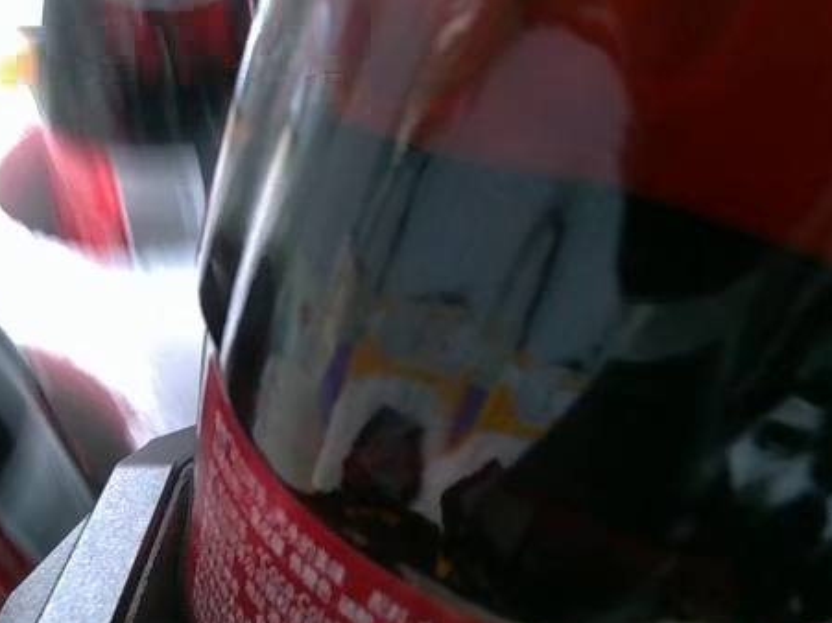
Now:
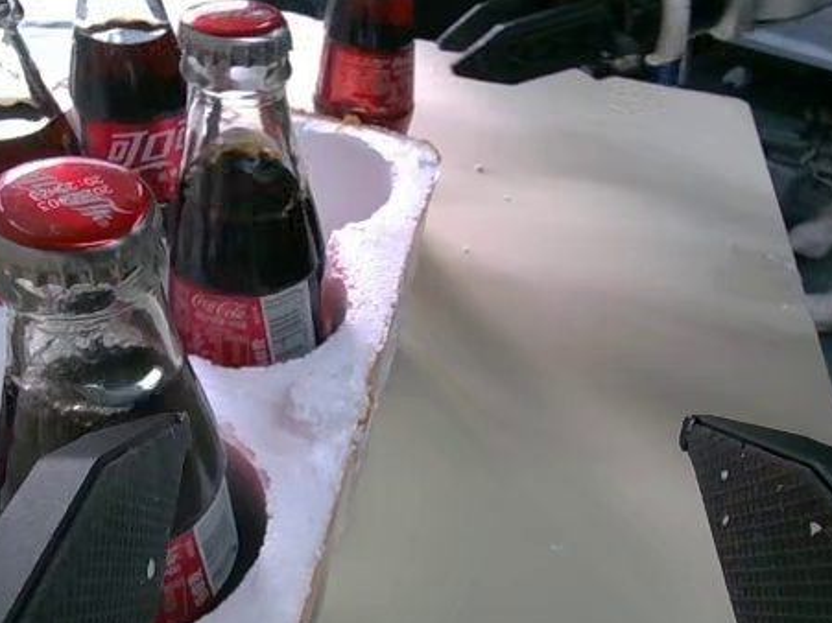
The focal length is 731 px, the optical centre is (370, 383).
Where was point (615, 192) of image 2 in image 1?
hidden
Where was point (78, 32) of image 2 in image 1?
out of view
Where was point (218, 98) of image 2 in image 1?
out of view
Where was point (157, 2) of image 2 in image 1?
out of view
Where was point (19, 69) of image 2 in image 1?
out of view
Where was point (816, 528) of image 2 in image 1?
on the gripper
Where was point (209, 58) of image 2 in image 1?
out of view
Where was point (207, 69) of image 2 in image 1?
out of view
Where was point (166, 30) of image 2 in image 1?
out of view
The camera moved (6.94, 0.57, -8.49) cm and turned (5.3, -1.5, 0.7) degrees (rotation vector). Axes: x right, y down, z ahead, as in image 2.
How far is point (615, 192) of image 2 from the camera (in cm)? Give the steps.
In image 1: hidden, so can't triangulate
Estimated depth ≈ 47.8 cm
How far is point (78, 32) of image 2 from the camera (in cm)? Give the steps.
In image 1: out of view, so can't triangulate
Estimated depth ≈ 24.6 cm
